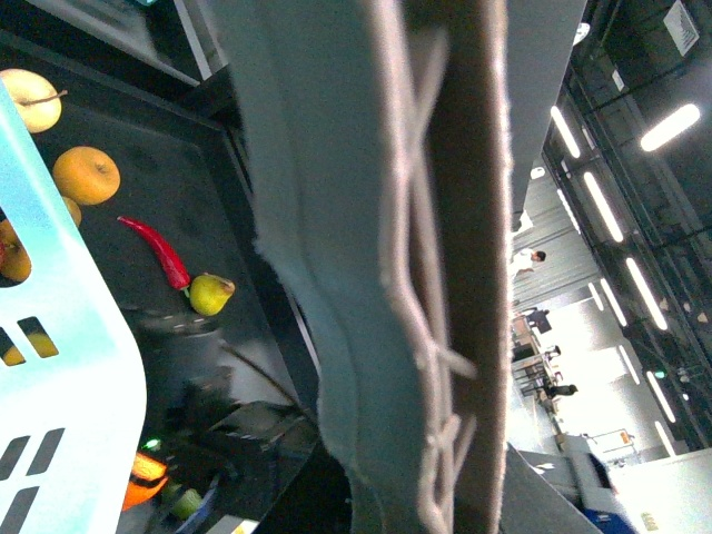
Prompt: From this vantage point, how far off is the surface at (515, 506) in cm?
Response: About 6.3 cm

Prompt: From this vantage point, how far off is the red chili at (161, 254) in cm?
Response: About 69.4 cm

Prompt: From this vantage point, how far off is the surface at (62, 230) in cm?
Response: About 19.5 cm

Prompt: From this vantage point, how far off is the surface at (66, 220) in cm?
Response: About 19.8 cm

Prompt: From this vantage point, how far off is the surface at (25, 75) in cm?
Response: About 55.1 cm

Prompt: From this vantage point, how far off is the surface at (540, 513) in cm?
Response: About 6.0 cm

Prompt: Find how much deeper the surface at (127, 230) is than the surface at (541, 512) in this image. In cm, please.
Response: About 61.0 cm

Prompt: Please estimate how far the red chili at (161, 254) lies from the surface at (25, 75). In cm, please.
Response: About 28.3 cm

